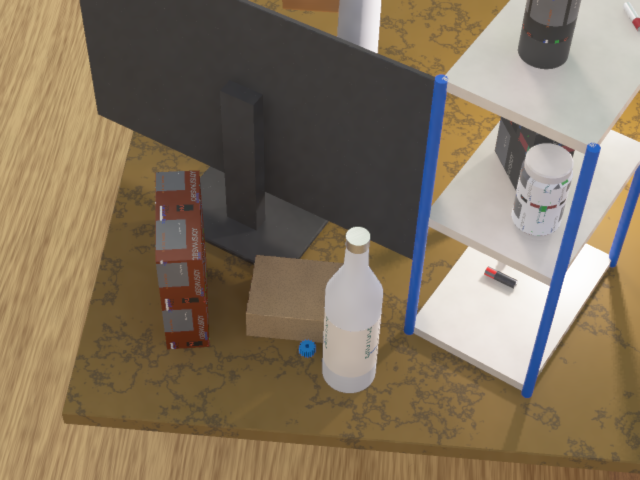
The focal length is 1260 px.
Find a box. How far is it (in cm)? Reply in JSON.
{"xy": [288, 298], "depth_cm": 181.1}
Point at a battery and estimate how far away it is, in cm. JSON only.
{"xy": [500, 277], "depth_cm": 187.7}
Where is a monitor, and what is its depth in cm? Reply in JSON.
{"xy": [267, 119], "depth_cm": 178.8}
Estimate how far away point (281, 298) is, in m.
1.810
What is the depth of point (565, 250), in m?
1.521
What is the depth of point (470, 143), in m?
2.090
